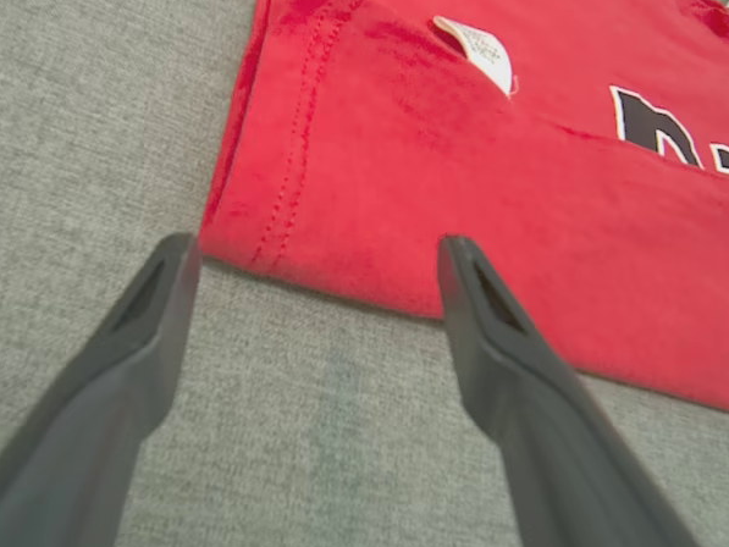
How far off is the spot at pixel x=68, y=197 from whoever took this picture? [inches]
4.9in

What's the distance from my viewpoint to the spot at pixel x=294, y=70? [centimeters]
15.2cm

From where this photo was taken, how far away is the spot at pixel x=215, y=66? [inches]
6.0in

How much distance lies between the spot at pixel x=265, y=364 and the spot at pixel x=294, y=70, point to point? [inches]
3.0in

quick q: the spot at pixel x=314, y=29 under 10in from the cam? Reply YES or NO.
YES

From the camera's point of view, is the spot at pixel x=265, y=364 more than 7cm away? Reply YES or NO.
YES

